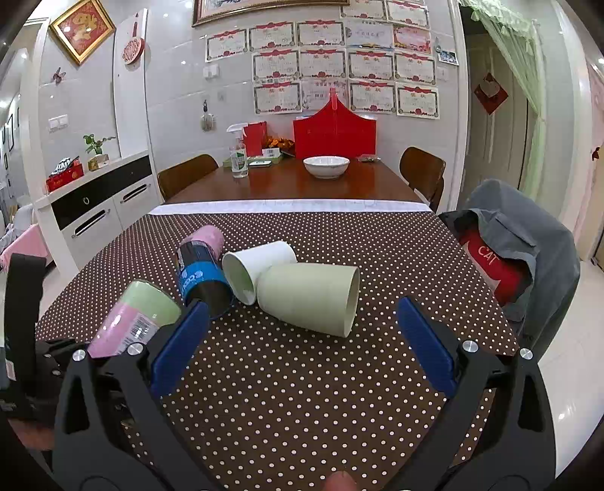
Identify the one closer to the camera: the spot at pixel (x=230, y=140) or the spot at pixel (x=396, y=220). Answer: The spot at pixel (x=396, y=220)
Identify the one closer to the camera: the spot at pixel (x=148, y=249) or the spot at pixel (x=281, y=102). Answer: The spot at pixel (x=148, y=249)
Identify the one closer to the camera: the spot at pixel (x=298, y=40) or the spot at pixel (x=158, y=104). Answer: The spot at pixel (x=298, y=40)
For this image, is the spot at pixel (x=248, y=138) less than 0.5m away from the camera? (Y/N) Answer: N
